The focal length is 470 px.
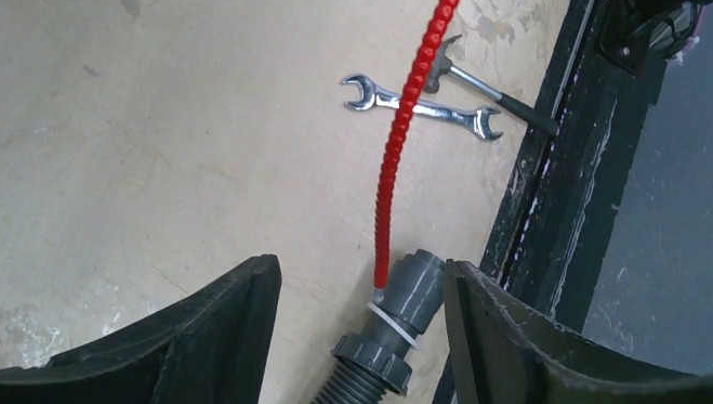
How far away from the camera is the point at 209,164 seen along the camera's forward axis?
37.4 cm

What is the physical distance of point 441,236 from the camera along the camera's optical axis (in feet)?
1.452

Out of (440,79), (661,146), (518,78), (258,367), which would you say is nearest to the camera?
(258,367)

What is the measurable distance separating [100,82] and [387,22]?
0.812ft

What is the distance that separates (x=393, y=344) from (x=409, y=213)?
123 mm

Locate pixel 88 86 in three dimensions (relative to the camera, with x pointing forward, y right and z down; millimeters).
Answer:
(348, -195, -85)

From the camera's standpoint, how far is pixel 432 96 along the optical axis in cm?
44.5

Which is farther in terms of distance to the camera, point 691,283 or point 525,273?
point 691,283

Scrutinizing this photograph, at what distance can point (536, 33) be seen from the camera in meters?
0.496

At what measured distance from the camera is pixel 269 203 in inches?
15.31

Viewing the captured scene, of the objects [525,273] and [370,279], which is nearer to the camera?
[370,279]

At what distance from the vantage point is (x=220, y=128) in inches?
14.89

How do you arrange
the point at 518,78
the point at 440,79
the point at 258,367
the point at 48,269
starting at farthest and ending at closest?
the point at 518,78 > the point at 440,79 > the point at 48,269 > the point at 258,367

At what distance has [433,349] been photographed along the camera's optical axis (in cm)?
43.4

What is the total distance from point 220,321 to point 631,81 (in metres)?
0.589

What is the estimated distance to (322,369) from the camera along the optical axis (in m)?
0.398

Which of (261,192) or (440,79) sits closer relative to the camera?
(261,192)

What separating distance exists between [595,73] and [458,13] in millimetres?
187

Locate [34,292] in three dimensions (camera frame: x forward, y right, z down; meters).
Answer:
(0.331, -0.221, 0.062)

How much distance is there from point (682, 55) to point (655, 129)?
118 mm

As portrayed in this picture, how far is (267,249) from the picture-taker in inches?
15.23

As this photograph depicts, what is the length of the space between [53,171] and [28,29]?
0.102 meters

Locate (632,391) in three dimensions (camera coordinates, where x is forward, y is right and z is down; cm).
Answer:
(4.0, 2.5, 1.7)
